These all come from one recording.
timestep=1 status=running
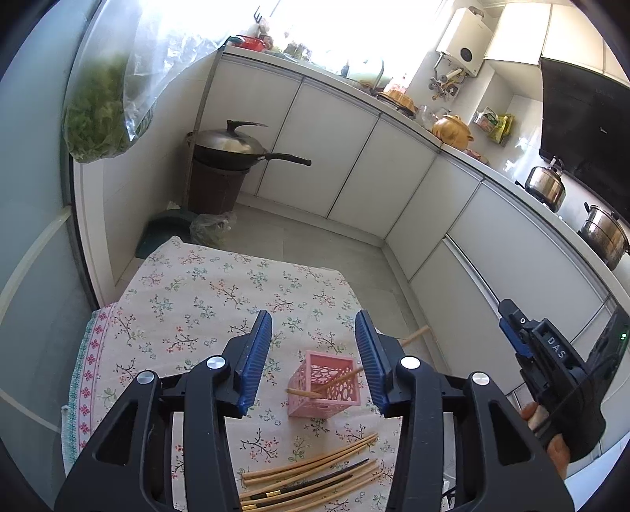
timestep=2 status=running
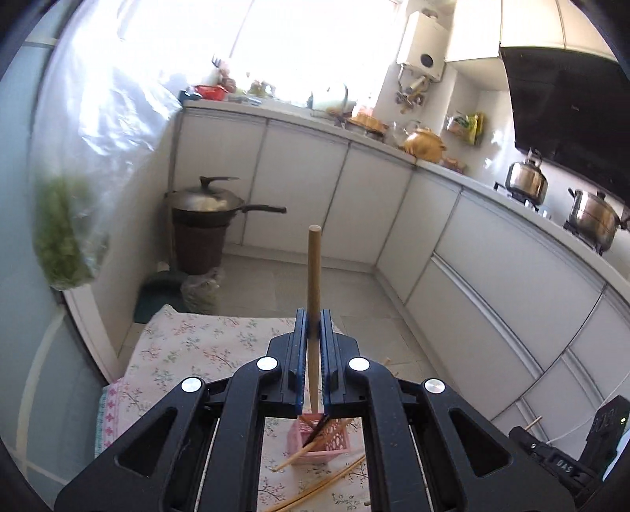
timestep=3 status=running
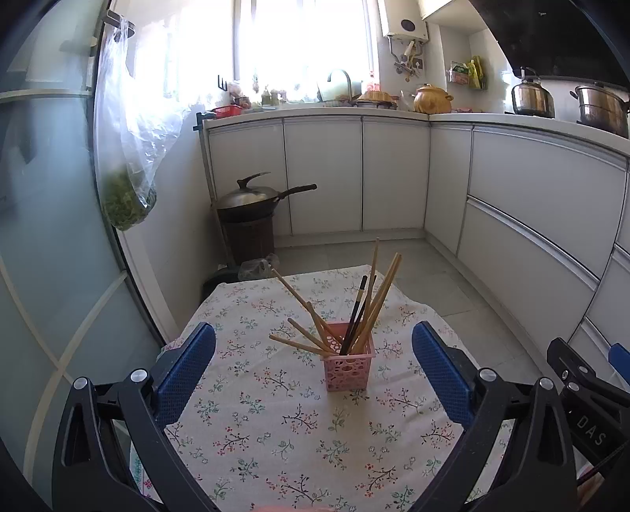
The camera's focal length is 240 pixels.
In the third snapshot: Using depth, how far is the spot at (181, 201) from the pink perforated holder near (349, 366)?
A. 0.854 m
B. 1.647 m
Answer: A.
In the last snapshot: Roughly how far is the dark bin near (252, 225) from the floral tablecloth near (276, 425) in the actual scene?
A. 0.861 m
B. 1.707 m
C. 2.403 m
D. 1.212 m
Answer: A.
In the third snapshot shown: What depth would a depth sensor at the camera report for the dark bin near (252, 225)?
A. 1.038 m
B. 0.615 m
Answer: A.
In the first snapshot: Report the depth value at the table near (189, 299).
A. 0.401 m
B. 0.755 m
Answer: A.
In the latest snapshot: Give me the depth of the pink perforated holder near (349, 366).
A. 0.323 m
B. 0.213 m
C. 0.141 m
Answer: A.
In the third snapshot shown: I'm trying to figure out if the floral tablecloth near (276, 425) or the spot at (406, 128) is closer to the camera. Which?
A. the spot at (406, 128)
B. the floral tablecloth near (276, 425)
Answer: B.
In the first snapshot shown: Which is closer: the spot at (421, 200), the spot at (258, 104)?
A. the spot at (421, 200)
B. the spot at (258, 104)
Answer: B.
